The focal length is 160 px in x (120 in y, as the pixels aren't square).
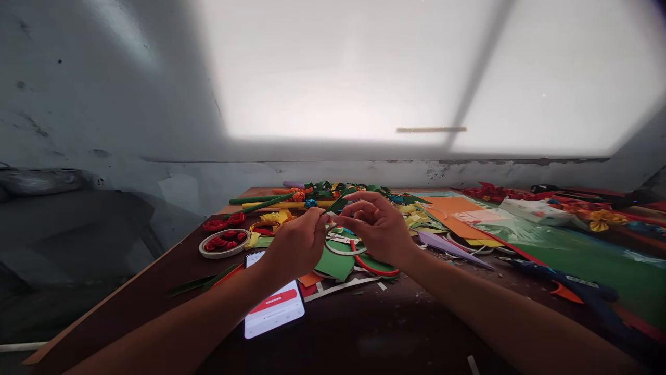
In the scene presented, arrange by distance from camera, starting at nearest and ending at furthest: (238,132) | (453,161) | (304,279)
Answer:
(304,279), (238,132), (453,161)

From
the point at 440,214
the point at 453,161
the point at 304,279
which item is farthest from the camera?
the point at 453,161

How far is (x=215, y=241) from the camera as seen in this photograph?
34.2 cm

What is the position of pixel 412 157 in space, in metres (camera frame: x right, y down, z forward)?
(0.355, -0.179, 0.756)

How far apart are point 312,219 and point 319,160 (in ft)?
1.81

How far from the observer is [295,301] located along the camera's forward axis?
224mm

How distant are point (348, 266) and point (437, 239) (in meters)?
0.23

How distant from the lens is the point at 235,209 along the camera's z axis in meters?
0.53

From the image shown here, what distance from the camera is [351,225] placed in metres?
0.22

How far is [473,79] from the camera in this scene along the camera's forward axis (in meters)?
0.58

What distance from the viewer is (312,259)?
7.95 inches

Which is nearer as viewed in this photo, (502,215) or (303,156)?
(502,215)

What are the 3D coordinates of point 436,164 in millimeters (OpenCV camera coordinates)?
(486, -140, 792)

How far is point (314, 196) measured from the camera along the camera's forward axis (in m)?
0.53

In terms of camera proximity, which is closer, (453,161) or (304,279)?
(304,279)

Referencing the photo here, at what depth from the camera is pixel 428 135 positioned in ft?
2.27

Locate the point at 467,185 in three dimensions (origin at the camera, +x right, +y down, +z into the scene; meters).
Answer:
(0.708, -0.012, 0.880)

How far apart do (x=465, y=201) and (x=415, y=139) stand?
1.250 feet

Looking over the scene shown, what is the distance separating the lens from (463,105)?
2.075ft

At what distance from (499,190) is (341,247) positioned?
2.424ft

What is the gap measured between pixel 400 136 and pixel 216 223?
74.4 cm

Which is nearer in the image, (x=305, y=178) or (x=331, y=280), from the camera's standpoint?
(x=331, y=280)

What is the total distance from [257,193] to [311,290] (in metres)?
0.51
